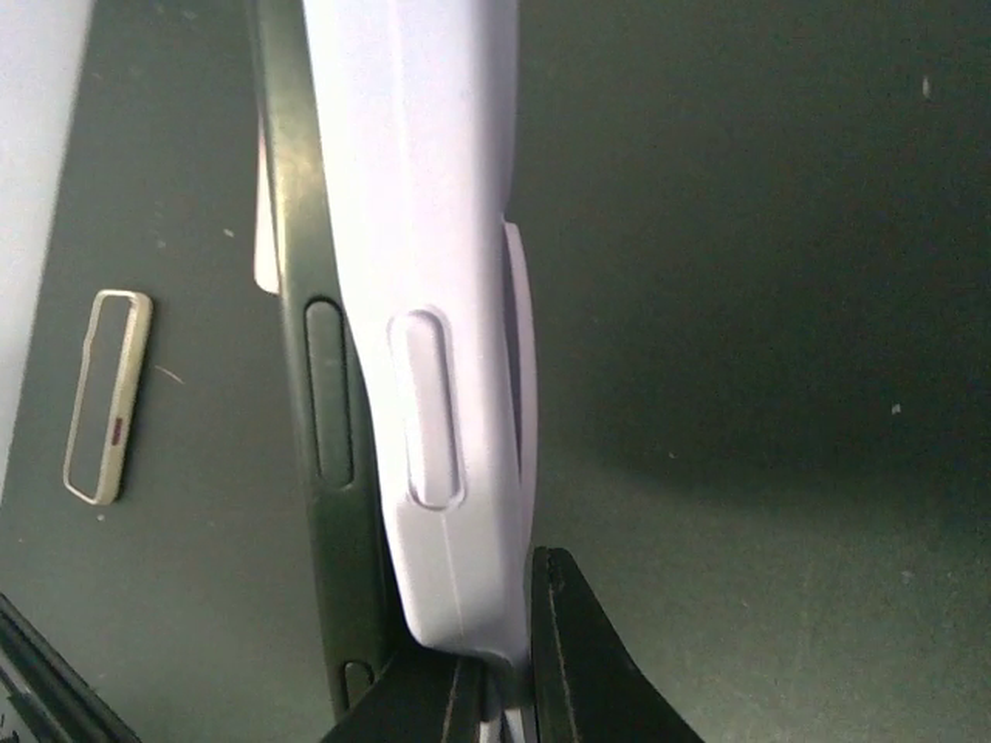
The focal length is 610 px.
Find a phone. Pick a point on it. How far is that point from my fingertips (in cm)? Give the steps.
Where the fingertips would meet: pixel (507, 584), depth ≈ 9.6 cm
Phone: pixel (115, 341), depth ≈ 42.7 cm
Ahead = object depth − fingertip depth = 42.7 − 9.6 = 33.1 cm
Right of the fingertips ≈ -26.8 cm
Down from the fingertips ≈ -5.6 cm
Distance = √(ahead² + right² + down²) = √(33.1² + (-26.8)² + (-5.6)²) = 43.0 cm
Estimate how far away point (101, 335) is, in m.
0.447
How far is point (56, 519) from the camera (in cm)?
48.8
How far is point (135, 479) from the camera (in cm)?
40.6
